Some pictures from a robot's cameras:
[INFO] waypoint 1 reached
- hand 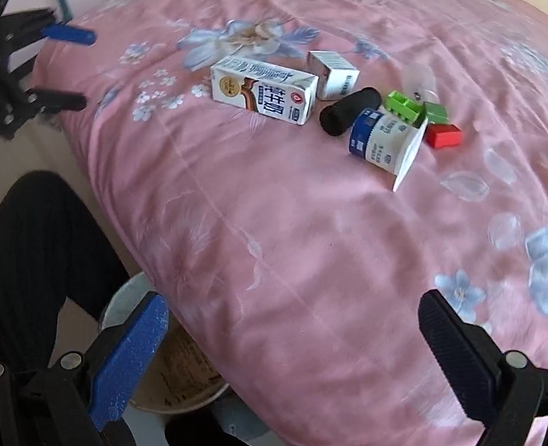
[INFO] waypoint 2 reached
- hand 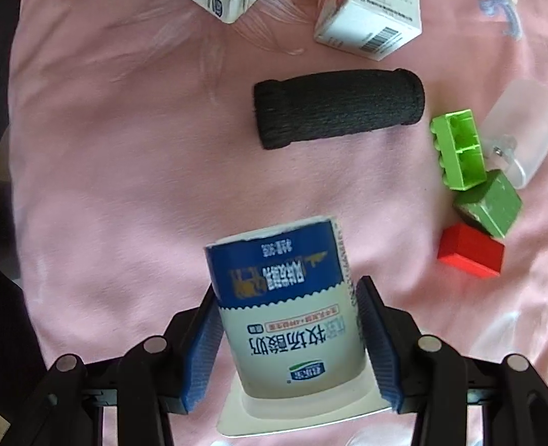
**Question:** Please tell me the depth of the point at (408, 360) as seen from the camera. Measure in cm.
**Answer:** 7.2cm.

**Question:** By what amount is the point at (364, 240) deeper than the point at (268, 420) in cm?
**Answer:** 8.4cm.

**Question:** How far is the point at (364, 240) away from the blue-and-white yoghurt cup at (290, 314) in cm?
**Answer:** 9.5cm.

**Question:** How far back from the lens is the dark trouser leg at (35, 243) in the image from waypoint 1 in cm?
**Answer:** 39.6cm.

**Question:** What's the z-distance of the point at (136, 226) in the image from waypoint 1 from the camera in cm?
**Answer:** 31.4cm.

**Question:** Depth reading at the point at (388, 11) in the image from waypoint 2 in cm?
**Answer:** 11.8cm.

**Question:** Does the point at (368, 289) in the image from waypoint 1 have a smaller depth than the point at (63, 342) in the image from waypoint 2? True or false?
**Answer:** False.

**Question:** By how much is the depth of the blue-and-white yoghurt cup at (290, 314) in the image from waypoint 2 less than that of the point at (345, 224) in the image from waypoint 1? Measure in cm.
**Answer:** 17.4cm.

